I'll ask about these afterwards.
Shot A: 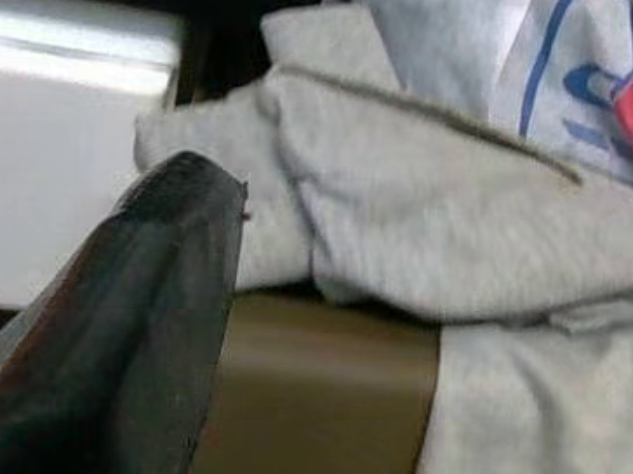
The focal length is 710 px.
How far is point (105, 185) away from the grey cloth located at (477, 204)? 20.8 centimetres
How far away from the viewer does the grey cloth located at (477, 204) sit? 28.4 centimetres
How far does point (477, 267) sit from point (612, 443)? 8.2 centimetres
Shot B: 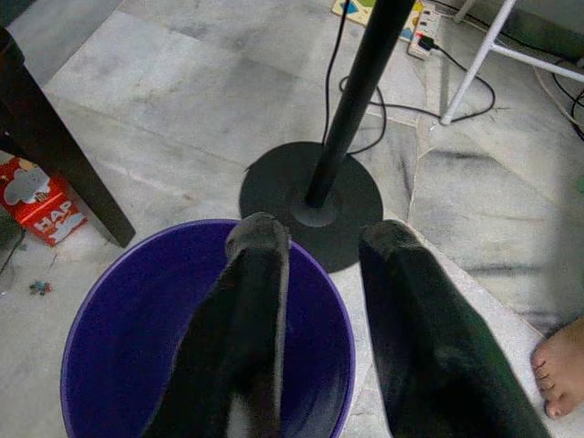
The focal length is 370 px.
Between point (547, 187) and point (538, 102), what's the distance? 27.5 centimetres
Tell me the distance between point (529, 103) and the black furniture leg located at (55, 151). 113.7 centimetres
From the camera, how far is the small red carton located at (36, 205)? 57.8 centimetres
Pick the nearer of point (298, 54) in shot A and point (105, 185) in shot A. Point (298, 54) in shot A
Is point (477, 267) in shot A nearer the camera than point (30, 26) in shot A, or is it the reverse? Point (477, 267) in shot A
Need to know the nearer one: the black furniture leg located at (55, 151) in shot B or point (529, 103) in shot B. The black furniture leg located at (55, 151) in shot B
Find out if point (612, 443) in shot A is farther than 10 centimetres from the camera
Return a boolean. True
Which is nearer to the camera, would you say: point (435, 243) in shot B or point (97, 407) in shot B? Point (97, 407) in shot B
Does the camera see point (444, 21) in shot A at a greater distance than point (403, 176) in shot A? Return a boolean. True
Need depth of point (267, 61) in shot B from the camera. 92.4 centimetres
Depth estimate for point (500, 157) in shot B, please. 92.8 centimetres
